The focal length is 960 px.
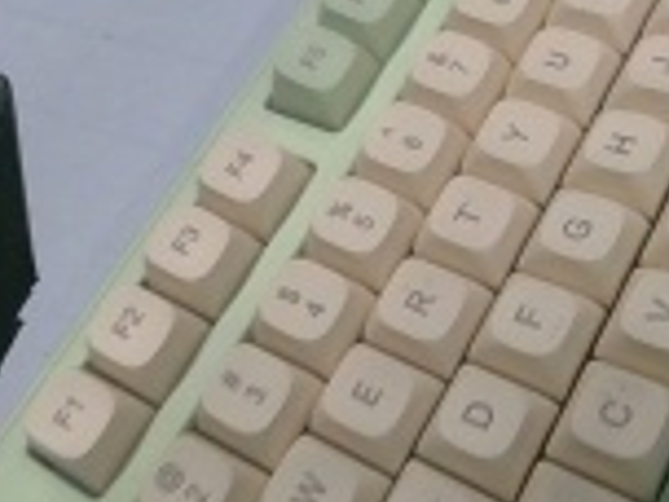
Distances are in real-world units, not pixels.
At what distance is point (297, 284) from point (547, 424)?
0.050 metres

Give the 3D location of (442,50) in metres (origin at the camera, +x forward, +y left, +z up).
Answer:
(0.191, -0.022, 0.040)

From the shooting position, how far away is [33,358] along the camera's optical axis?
0.230 m

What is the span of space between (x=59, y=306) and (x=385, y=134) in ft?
0.329

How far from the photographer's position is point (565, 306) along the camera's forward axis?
0.160m

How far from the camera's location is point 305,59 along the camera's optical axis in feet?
0.645

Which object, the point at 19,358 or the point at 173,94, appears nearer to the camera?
the point at 19,358

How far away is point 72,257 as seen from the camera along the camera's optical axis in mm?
243

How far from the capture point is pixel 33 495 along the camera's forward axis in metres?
0.176

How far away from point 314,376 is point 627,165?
67 millimetres

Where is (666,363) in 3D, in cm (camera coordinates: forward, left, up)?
(15.2, -5.2, -1.7)

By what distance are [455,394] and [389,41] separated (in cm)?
8.0

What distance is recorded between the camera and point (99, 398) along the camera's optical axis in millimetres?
172

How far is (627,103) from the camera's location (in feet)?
0.590

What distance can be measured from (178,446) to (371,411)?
34mm

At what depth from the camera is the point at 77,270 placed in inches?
9.47

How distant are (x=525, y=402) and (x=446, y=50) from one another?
7.4cm

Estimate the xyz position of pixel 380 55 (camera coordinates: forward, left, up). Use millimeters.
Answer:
(201, -10, 42)

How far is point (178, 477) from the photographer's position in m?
0.162
